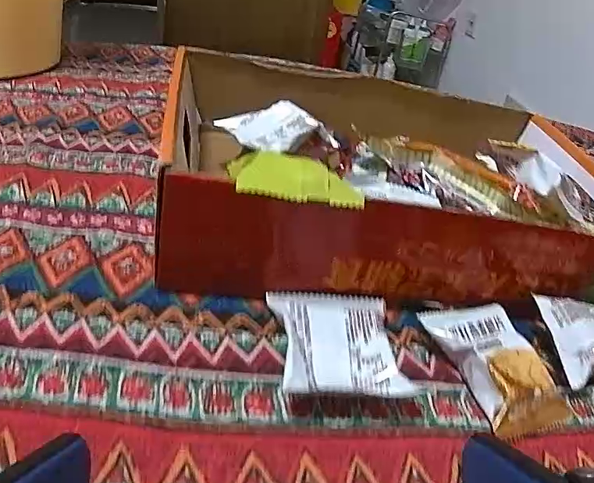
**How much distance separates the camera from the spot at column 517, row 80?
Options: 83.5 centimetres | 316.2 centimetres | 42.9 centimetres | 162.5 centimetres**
162.5 centimetres

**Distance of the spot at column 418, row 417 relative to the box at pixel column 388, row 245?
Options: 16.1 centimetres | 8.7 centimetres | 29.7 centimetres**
8.7 centimetres

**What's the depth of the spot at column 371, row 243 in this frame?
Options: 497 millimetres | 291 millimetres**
291 millimetres

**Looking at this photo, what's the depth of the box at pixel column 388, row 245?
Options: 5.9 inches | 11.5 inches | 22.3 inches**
11.5 inches

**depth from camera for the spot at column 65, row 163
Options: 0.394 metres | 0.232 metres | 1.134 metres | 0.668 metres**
0.394 metres

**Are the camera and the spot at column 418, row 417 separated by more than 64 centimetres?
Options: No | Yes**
No

